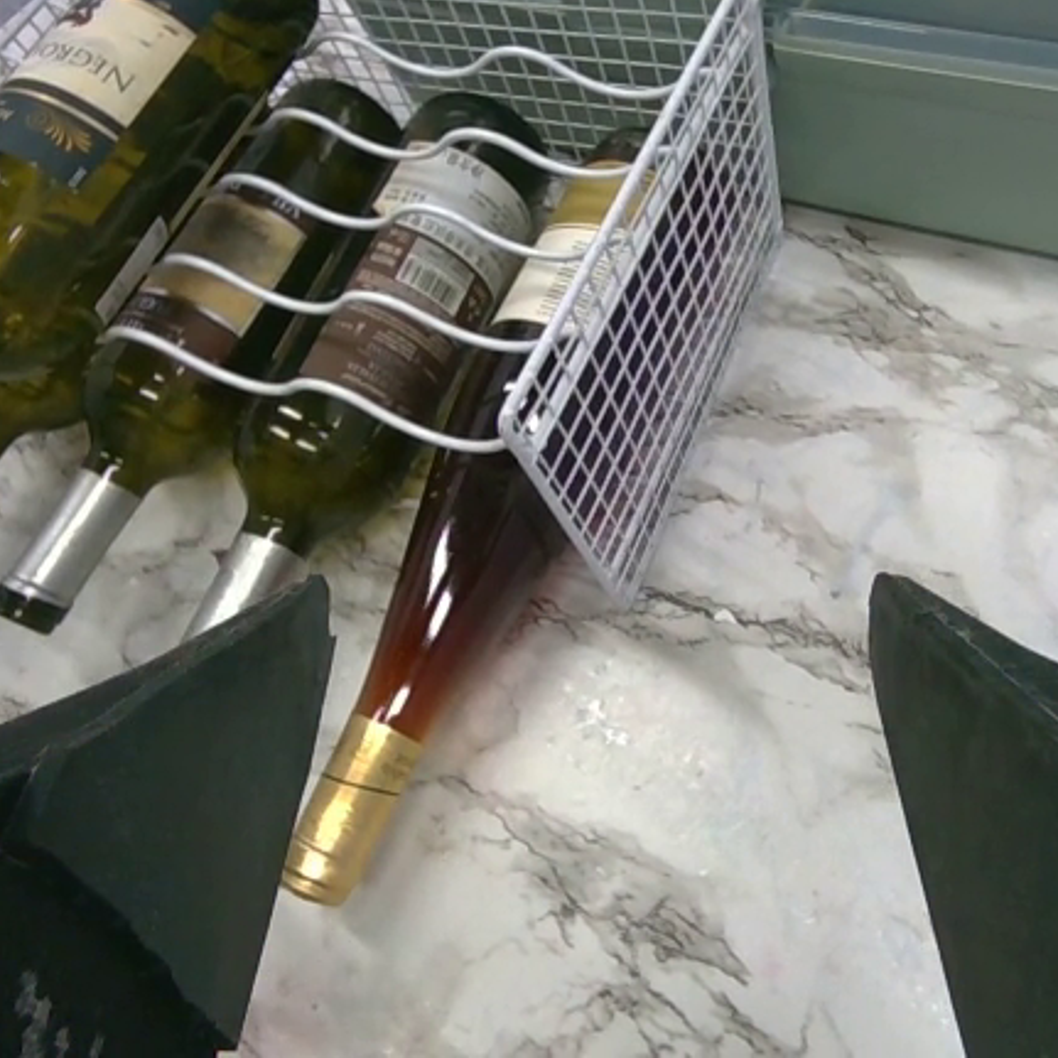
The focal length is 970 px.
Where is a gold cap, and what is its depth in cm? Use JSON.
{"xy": [357, 794], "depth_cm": 33.6}
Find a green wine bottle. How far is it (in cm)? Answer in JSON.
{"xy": [72, 173], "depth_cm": 34.0}
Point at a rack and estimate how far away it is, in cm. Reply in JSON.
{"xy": [595, 45], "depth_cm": 39.5}
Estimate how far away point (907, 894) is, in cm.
32.5
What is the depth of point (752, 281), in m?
0.435
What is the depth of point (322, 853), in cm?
32.9
